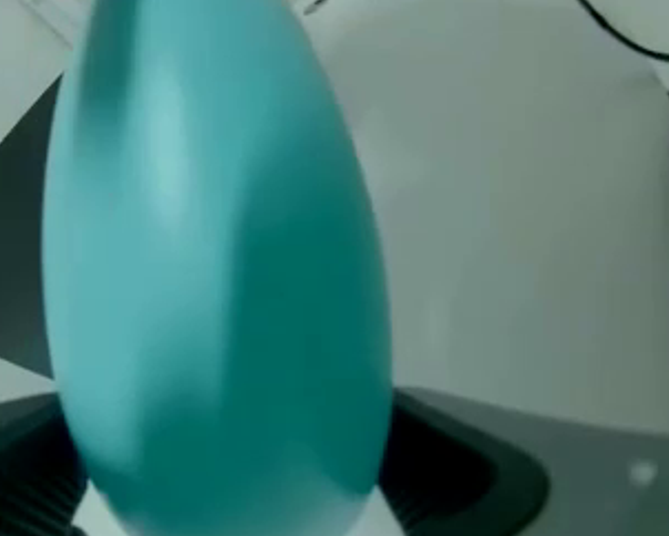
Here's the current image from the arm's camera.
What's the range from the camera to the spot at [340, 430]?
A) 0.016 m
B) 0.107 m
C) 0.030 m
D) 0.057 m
D
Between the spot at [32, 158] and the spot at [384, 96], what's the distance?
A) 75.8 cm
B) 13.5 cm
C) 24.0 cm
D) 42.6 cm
D
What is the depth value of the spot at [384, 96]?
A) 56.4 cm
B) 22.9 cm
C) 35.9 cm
C
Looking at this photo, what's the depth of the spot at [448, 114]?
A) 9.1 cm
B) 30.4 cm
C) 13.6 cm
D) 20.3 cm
B
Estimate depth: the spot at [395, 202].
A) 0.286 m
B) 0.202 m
A
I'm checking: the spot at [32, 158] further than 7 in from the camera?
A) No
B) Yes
B
